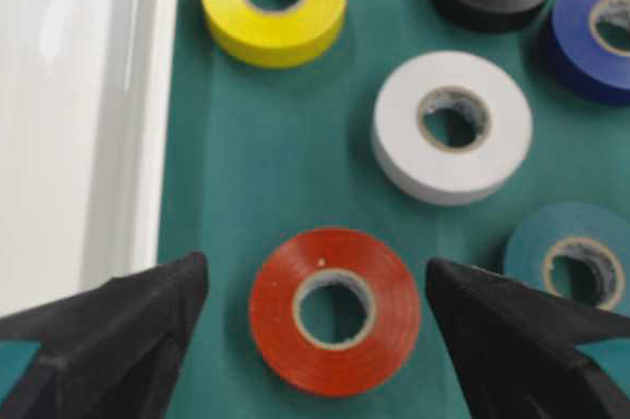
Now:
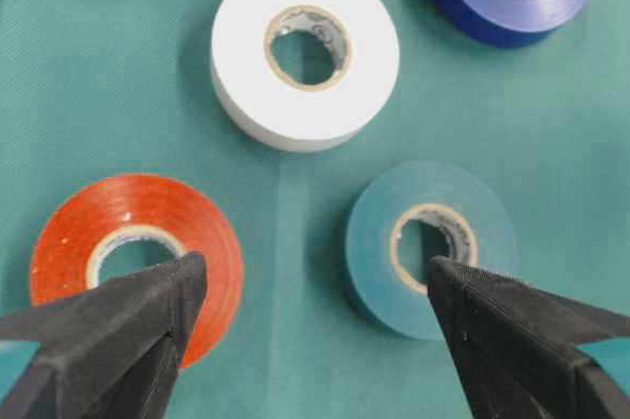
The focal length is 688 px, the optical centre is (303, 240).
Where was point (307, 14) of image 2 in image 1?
[449, 94]
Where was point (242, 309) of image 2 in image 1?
[418, 338]
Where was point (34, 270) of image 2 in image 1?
[251, 309]
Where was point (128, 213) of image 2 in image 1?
[321, 260]
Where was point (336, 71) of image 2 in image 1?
[478, 135]
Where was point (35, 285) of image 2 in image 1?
[253, 320]
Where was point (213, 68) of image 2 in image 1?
[377, 142]
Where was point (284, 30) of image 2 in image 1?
[431, 110]
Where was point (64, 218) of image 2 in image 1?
[272, 266]
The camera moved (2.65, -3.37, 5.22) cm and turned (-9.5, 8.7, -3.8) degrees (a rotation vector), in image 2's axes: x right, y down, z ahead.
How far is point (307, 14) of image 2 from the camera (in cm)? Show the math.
In image 1: (449, 94)
Lens distortion: small
Without the rotation = (449, 94) rotated by (9.5, -8.7, 3.8) degrees = (360, -19)
Parallax in x = 360 - 307 = 53 px
Pixels from centre = 360 - 303 = 57 px
Depth = (focal length × move right - pixels from centre × move ahead) / parallax = (688 × 2.65 - 57 × 5.22) / 53 = (1823.2 - 297.54) / 53 = 1525.66 / 53 = 28.8 cm
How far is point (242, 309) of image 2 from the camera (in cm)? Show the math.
In image 1: (418, 338)
Lens distortion: small
Without the rotation = (418, 338) rotated by (9.5, -8.7, 3.8) degrees = (309, 226)
Parallax in y = 226 - 309 = -83 px
Pixels from centre = 226 - 240 = -14 px
Depth = (focal length × move down - pixels from centre × move ahead) / parallax = (688 × (-3.37) - (-14) × 5.22) / (-83) = (-2318.56 - (-73.08)) / (-83) = -2245.48 / (-83) = 27.1 cm
